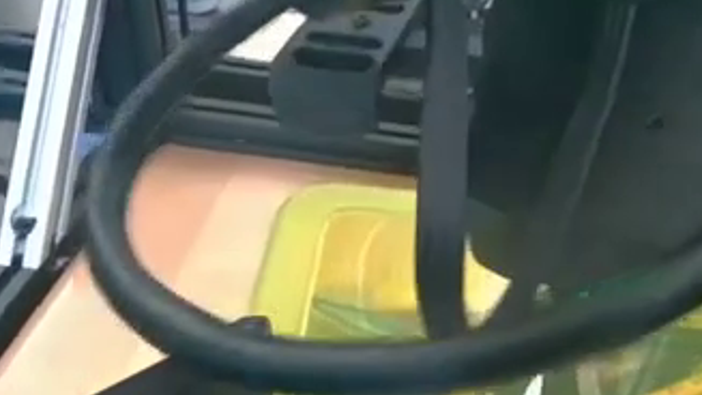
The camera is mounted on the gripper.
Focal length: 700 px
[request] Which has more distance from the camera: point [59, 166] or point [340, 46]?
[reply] Point [59, 166] is more distant.
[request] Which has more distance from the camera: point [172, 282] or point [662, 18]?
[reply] Point [172, 282] is more distant.
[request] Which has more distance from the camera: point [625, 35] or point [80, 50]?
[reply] Point [80, 50] is more distant.
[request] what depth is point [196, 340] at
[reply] Approximately 78 mm.
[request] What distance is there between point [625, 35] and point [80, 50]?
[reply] Straight line: 280 mm.
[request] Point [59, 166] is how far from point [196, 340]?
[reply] 278 mm
